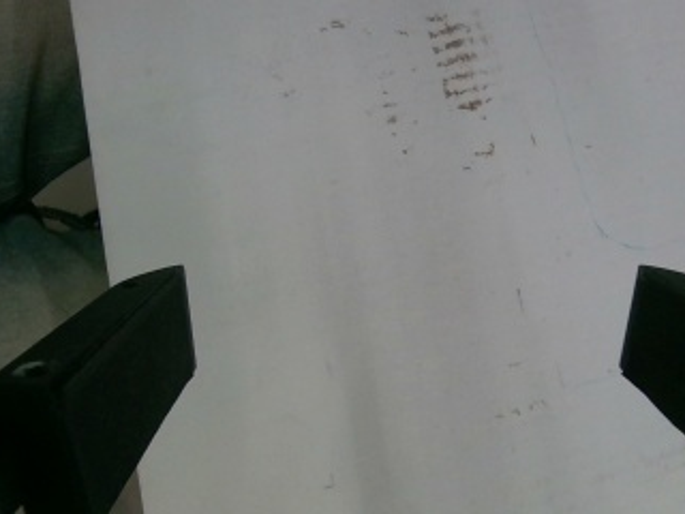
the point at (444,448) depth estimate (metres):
0.268
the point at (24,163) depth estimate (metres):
0.439
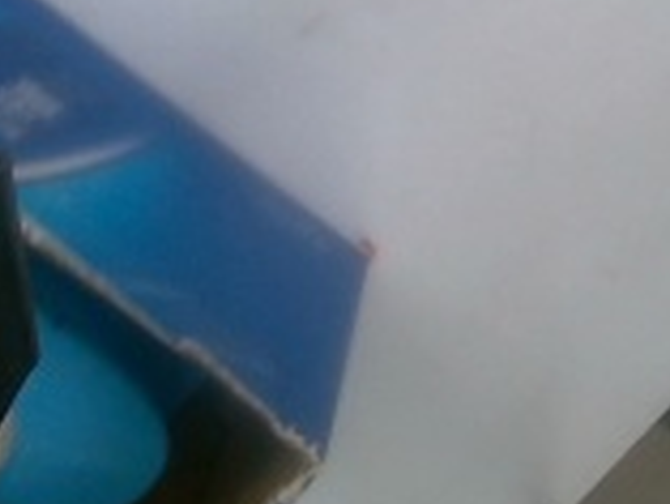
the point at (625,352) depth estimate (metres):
0.392
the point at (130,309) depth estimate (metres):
0.230
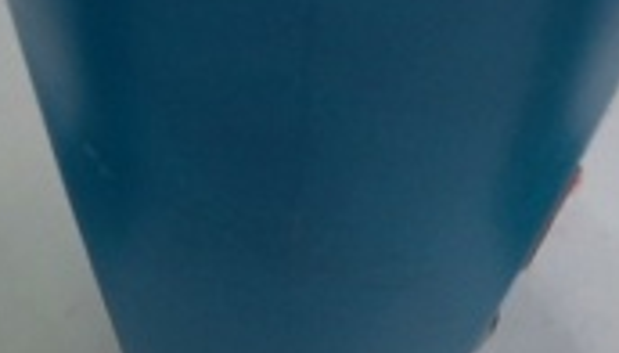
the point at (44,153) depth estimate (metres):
0.200
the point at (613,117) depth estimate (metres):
0.217
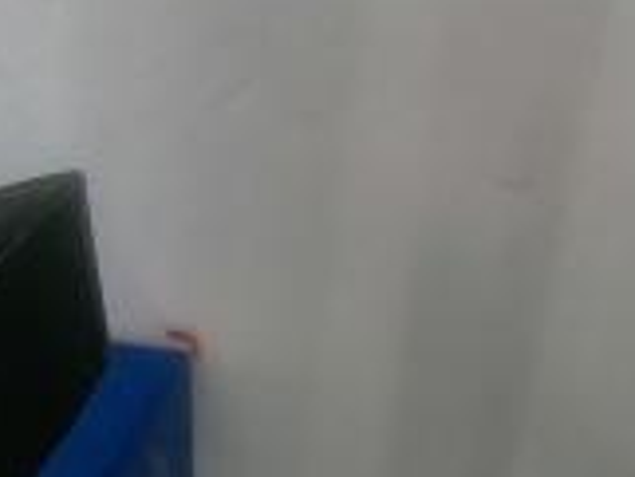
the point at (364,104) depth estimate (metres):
0.208
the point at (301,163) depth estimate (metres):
0.217
